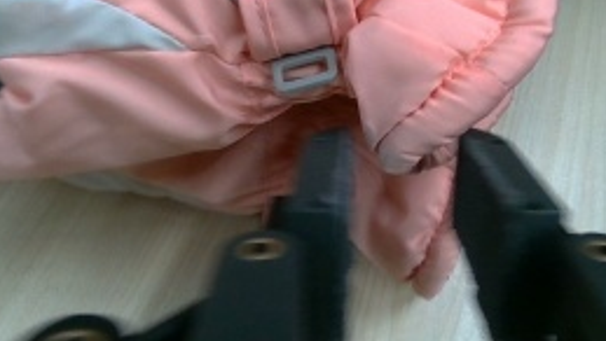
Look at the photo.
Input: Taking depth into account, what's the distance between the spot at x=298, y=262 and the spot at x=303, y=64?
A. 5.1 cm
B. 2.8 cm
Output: A
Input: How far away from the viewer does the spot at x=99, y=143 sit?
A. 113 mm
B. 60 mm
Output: A
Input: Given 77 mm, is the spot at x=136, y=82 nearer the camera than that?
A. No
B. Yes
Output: A
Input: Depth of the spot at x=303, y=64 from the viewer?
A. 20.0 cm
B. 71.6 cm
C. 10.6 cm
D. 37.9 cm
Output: C
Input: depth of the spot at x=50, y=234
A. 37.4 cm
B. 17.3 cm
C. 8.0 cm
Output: B
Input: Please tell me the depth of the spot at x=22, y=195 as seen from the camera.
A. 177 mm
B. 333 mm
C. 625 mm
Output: A
